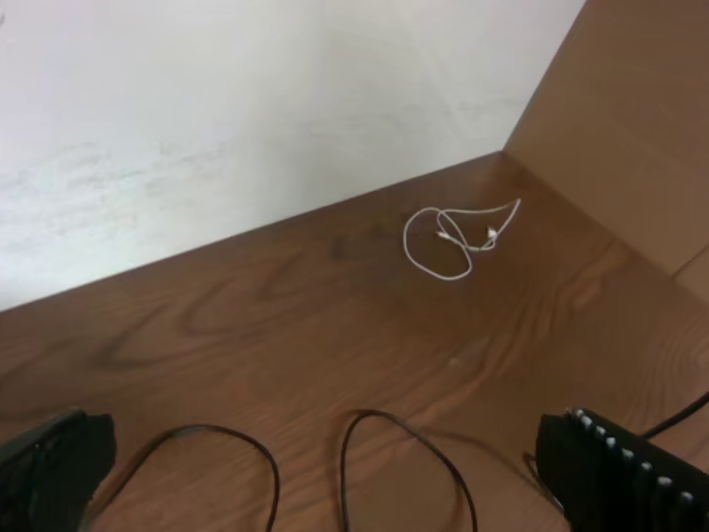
Depth-wise, which is further back, point (263, 76) or point (68, 173)?
Point (263, 76) sits farther back.

